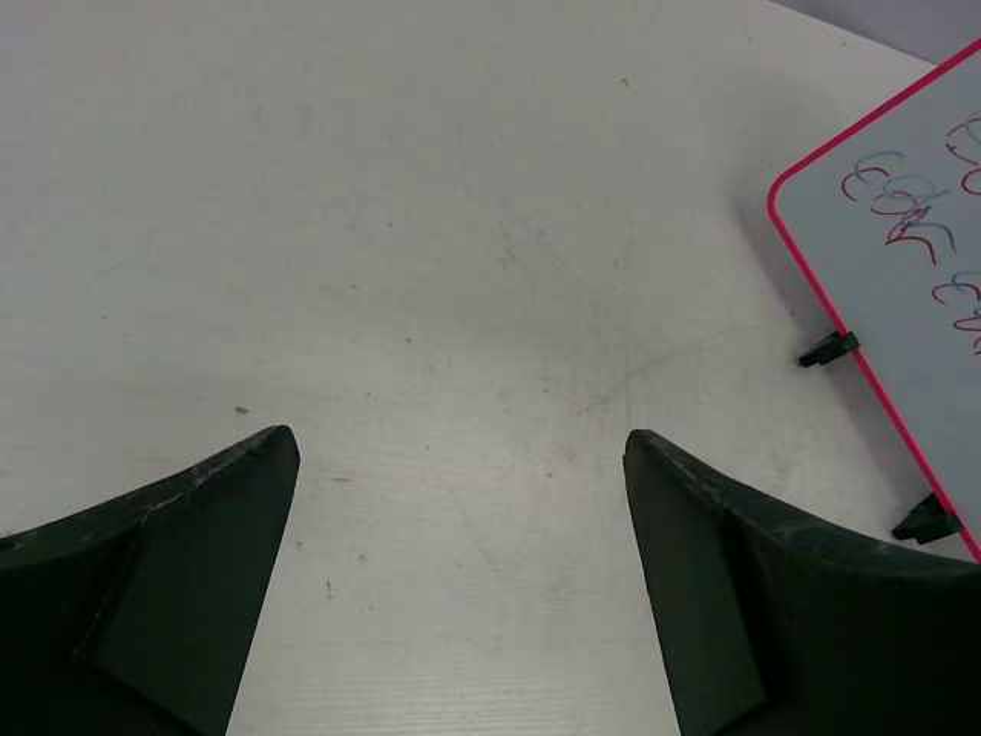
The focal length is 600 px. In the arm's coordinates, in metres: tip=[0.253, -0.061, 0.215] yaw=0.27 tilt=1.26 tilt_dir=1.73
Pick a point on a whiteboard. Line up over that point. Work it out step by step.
Whiteboard: at (877, 213)
Spot straight below the gripper: (347, 525)
Gap right in the picture ≈ 0.348 m
Gap up in the picture ≈ 0.225 m
Picture right, in the arm's axes = (cos(yaw), sin(yaw)) = (cos(0.27), sin(0.27)) = (0.964, 0.267)
Picture up, in the arm's axes = (-sin(yaw), cos(yaw)) = (-0.267, 0.964)
Move = gap right · picture right + gap up · picture up = 0.348 · (0.964, 0.267) + 0.225 · (-0.267, 0.964) = (0.275, 0.310) m
Goal = tip + move = (0.253, -0.061) + (0.275, 0.310) = (0.528, 0.249) m
Length of the move = √(0.275² + 0.310²) = 0.414 m
Lined up already (within 0.02 m)? 0.414 ≥ 0.02, so no
